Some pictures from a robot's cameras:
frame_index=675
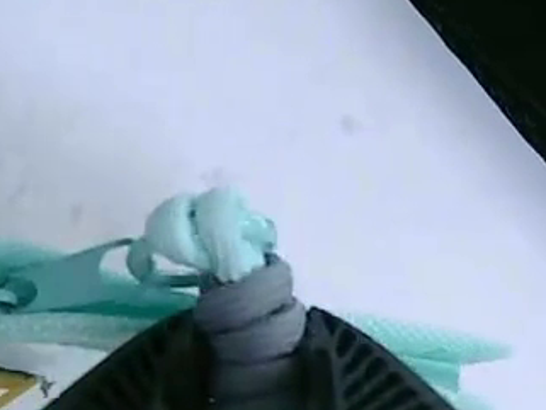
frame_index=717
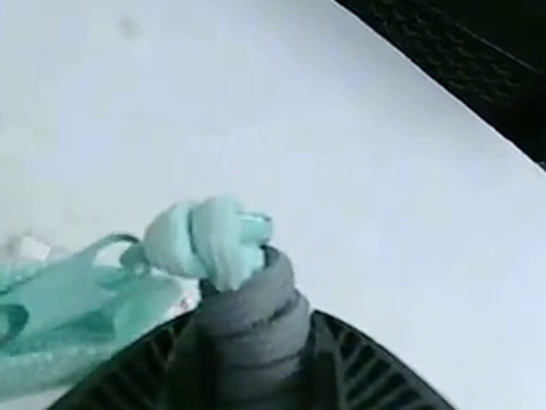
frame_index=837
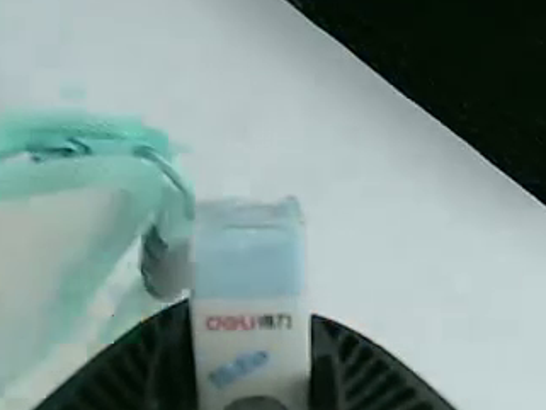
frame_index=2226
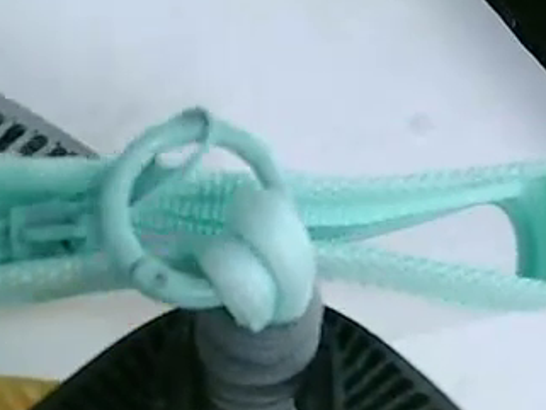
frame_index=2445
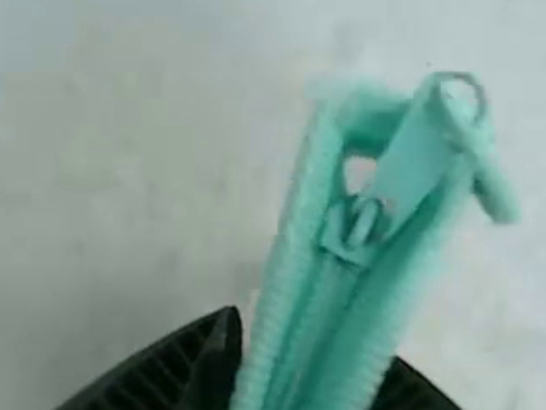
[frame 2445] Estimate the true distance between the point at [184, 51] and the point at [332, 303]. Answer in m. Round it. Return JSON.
{"estimate_m": 0.20}
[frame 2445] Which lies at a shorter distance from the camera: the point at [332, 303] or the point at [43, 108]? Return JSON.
{"estimate": "point at [332, 303]"}
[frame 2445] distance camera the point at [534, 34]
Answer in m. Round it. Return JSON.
{"estimate_m": 0.28}
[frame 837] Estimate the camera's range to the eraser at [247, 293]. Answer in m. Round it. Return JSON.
{"estimate_m": 0.12}
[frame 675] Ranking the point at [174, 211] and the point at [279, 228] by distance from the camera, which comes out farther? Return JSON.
{"estimate": "point at [279, 228]"}
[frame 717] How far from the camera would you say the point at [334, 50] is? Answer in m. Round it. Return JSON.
{"estimate_m": 0.45}
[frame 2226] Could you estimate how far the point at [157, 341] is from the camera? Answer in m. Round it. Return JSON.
{"estimate_m": 0.12}
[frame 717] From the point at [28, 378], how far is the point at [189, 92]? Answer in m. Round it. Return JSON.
{"estimate_m": 0.25}
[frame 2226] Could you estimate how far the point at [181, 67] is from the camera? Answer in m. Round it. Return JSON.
{"estimate_m": 0.38}
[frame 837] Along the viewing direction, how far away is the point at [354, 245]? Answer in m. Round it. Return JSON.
{"estimate_m": 0.45}
